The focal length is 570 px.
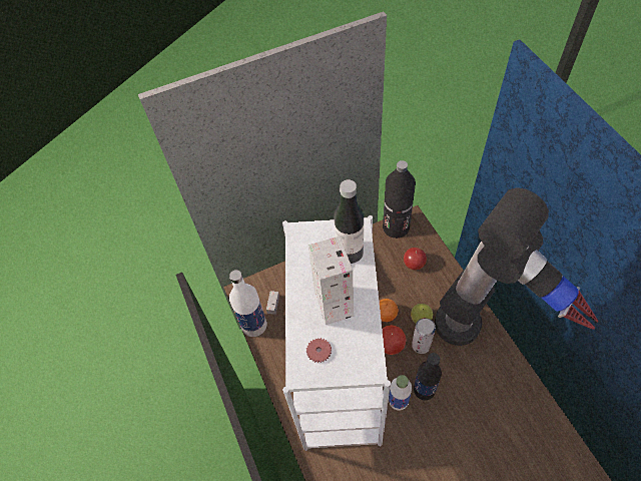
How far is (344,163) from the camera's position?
79.30 inches

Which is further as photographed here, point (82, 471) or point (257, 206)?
point (82, 471)

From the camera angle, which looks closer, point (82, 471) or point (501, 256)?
point (501, 256)

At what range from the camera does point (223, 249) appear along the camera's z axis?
2.099 m

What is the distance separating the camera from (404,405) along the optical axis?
1491 millimetres

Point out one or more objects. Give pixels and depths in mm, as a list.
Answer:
- bottle (400, 393): 1422 mm
- box (333, 280): 1003 mm
- can (423, 335): 1496 mm

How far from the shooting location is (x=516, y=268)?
117.5 cm

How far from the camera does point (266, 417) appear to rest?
2413 mm

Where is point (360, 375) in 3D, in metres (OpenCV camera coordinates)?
(0.076, 0.259, 1.086)

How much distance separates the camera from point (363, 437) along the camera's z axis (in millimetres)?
1473

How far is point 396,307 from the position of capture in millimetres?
1632

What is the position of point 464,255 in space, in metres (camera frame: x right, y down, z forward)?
(0.584, 0.059, 2.285)

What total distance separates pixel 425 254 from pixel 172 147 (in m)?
0.808

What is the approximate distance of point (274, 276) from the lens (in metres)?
1.771

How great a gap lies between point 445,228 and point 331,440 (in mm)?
1638

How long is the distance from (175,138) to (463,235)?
3.890 ft

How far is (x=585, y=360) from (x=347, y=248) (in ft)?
3.363
